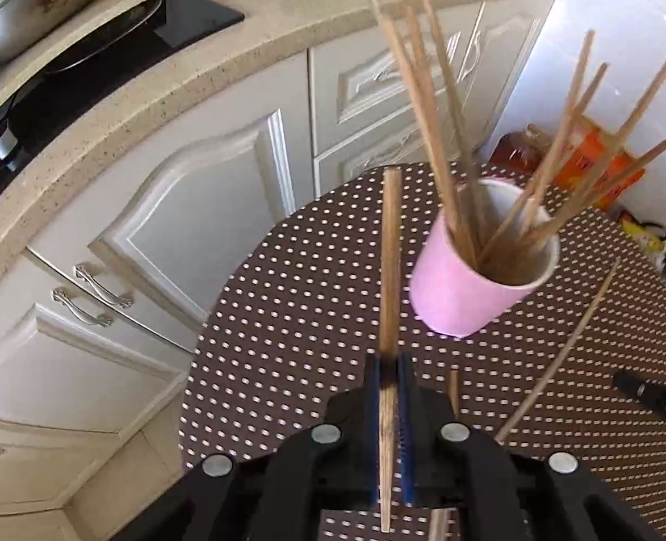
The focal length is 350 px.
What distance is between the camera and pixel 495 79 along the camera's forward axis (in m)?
0.77

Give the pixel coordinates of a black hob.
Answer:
(97, 56)

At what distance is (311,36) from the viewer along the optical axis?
336 millimetres

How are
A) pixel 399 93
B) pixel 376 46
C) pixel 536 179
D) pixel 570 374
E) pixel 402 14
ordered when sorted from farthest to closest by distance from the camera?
1. pixel 399 93
2. pixel 376 46
3. pixel 402 14
4. pixel 570 374
5. pixel 536 179

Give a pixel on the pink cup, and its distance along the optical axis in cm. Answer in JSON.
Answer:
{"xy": [465, 288], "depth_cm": 18.9}

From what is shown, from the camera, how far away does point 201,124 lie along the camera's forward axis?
1.127 feet

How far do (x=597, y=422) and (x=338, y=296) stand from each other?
0.27 meters

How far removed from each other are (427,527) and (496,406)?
11.2 centimetres

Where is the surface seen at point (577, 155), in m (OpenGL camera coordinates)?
(0.704, 0.350, -0.804)

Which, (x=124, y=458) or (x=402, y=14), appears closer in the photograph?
(x=402, y=14)

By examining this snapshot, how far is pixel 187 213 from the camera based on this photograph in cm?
43.7

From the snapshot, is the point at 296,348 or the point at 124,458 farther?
the point at 124,458

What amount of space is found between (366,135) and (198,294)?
16.33 inches

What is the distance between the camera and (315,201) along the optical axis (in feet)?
1.06

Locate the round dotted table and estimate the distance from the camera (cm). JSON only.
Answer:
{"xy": [291, 304], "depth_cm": 28.2}

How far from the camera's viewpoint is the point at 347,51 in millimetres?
402

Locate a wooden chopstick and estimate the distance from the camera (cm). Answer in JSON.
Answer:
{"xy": [390, 260], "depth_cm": 11.4}

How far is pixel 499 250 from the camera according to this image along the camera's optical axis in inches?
8.51

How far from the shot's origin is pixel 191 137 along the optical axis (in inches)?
13.69

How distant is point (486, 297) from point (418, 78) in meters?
0.12

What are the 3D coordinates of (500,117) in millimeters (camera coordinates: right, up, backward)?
(560, 535, -1023)
